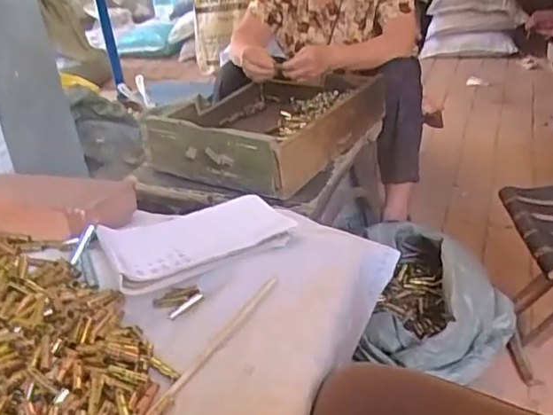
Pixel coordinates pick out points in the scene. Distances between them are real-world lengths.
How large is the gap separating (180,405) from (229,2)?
2577 millimetres

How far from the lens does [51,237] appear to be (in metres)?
0.695

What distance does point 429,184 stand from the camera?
63.64 inches

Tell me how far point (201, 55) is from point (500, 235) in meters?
1.893

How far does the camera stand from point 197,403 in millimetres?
458

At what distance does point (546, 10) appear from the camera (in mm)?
2350

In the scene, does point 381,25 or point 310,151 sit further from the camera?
point 381,25

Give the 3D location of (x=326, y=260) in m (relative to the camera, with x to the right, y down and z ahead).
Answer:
(0.053, 0.056, 0.600)

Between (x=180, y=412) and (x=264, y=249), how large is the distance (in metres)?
0.206

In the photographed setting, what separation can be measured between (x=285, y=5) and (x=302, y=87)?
0.257 metres

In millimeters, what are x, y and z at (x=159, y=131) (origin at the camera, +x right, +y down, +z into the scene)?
(-230, -150, 1108)

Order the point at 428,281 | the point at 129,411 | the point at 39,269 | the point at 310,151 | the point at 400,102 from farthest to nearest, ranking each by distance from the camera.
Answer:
1. the point at 400,102
2. the point at 428,281
3. the point at 310,151
4. the point at 39,269
5. the point at 129,411

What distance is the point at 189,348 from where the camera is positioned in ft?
1.699

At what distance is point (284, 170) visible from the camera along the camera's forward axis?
101.5 cm

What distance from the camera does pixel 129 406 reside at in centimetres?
46.1

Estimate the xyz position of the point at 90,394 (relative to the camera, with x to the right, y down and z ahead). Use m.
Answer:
(-0.156, 0.157, 0.471)

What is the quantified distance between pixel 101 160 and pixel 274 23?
584 millimetres

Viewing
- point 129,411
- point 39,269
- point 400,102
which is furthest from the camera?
point 400,102

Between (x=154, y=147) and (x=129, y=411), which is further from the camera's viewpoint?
(x=154, y=147)

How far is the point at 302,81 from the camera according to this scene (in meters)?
1.344

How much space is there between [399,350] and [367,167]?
42.6cm

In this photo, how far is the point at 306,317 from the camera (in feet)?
1.748

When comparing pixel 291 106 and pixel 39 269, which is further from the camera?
pixel 291 106
